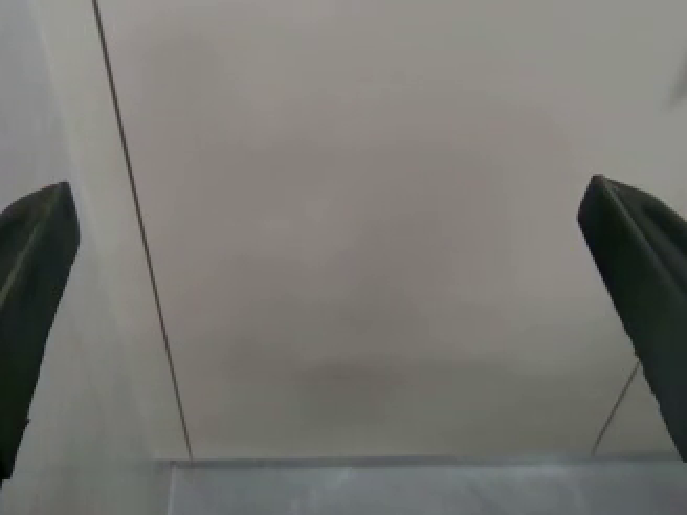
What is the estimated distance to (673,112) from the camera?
43.5 cm

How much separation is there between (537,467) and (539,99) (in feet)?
1.661

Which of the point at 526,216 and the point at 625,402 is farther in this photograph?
the point at 625,402

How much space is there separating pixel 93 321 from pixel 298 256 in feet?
0.499

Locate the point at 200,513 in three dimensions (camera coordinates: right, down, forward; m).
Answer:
(-0.152, 0.271, 0.713)

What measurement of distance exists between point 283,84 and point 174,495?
508 millimetres

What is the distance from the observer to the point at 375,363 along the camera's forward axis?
1.946 ft

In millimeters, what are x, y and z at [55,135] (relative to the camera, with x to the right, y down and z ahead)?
(-166, -71, 376)

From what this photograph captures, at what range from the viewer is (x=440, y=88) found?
0.404 m

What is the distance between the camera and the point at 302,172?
43.8cm

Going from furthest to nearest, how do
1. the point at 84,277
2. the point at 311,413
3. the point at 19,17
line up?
the point at 311,413 → the point at 84,277 → the point at 19,17

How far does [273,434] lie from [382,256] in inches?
10.15

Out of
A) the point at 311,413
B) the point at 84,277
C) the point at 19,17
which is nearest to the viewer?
the point at 19,17

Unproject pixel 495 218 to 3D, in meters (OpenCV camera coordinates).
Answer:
(0.105, -0.028, 0.485)

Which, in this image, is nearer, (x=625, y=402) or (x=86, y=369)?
(x=86, y=369)

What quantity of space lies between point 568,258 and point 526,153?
112 millimetres

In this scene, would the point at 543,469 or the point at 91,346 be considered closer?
the point at 91,346

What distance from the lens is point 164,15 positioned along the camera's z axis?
1.153 ft

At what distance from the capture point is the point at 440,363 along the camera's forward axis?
23.68 inches

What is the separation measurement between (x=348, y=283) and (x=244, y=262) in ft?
0.270

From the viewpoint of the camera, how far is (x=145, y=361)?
56.1 cm

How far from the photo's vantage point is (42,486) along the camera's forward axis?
37.1 cm

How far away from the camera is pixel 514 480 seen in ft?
2.559
